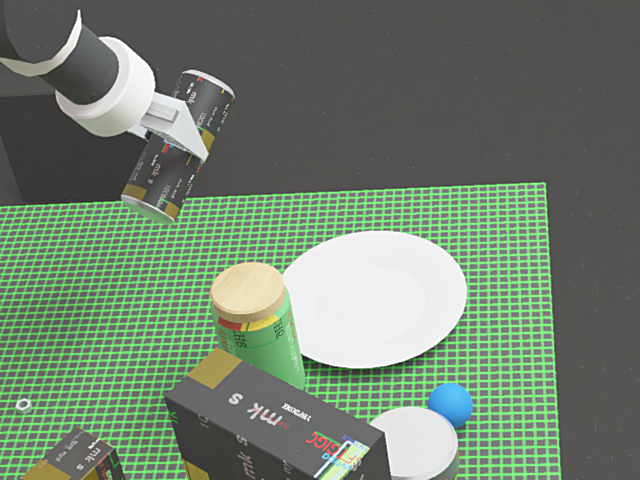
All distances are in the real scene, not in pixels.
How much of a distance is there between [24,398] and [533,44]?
217.1 centimetres

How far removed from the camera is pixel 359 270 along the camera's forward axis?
1468 mm

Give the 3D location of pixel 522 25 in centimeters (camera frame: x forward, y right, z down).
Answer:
(339.6, 46.6, -49.4)

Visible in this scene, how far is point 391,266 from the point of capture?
1465mm

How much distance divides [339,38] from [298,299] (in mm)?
2081

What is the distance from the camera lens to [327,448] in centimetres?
102.8

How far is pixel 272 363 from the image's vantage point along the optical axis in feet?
4.273

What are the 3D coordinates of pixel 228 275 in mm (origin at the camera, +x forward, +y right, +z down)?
(1298, -80, 31)

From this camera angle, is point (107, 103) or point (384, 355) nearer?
point (107, 103)

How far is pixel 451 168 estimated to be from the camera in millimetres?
3044

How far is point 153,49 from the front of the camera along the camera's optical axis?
3514 millimetres

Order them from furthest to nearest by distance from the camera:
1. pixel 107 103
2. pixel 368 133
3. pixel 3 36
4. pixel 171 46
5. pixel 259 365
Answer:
pixel 171 46
pixel 368 133
pixel 259 365
pixel 107 103
pixel 3 36

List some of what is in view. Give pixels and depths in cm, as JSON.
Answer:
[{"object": "jar", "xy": [257, 320], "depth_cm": 126.9}, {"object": "can", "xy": [419, 444], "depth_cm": 125.2}]

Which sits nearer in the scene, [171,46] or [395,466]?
[395,466]

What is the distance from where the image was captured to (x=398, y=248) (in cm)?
147.4

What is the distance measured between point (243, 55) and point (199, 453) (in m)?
2.416

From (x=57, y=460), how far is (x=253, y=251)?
47.0 cm

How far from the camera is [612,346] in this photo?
261.8 cm
